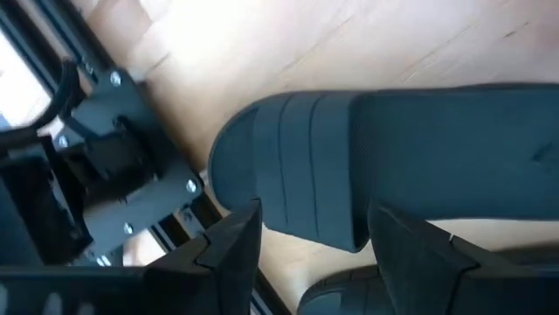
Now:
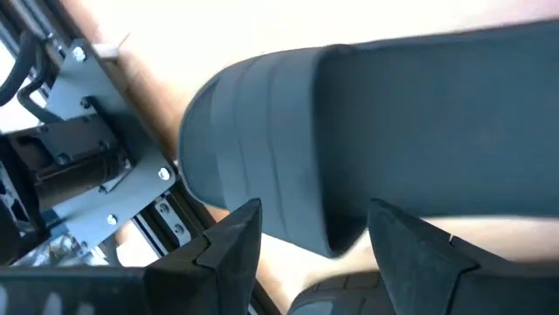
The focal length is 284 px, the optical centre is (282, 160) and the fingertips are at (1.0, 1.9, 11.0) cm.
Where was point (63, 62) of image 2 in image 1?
[95, 84]
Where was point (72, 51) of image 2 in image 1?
[107, 76]
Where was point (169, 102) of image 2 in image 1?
[194, 121]
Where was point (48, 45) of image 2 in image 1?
[79, 67]
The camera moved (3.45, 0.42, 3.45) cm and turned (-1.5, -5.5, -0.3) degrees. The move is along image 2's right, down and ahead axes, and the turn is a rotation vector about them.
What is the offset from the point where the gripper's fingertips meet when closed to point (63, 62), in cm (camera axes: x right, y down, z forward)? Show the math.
Match in image 1: (95, 84)
Lens distortion: small
Corrected for the turn = (95, 84) rotated by (1.5, 5.5, 0.3) degrees = (131, 80)
Disparity in x = 131 − 63 = 68 px
Pixels from centre = 131 − 282 = -151 px
Depth = (focal length × move right − pixels from centre × move ahead) / disparity = (284 × 3.45 − (-151) × 3.45) / 68 = (979.8 − (-520.95)) / 68 = 1500.75 / 68 = 22.1 cm
Right of the camera ≈ -17.3 cm
Down from the camera ≈ -7.7 cm
From the fingertips = (right, down, depth) − fingertips = (-17.3, -7.7, 22.1) − (1.0, 1.9, 11.0) = (-18.3, -9.6, 11.1) cm
Would closing now pinch that exact spot? no
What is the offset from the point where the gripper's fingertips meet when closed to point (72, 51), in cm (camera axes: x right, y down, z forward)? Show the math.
Match in image 1: (107, 76)
Lens distortion: small
Corrected for the turn = (107, 76) rotated by (1.5, 5.5, 0.3) degrees = (142, 72)
Disparity in x = 142 − 72 = 70 px
Pixels from centre = 142 − 282 = -140 px
Depth = (focal length × move right − pixels from centre × move ahead) / disparity = (284 × 3.45 − (-140) × 3.45) / 70 = (979.8 − (-483)) / 70 = 1462.8 / 70 = 20.9 cm
Right of the camera ≈ -15.7 cm
Down from the camera ≈ -8.1 cm
From the fingertips = (right, down, depth) − fingertips = (-15.7, -8.1, 20.9) − (1.0, 1.9, 11.0) = (-16.7, -10.0, 9.9) cm
Would closing now pinch that exact spot? no
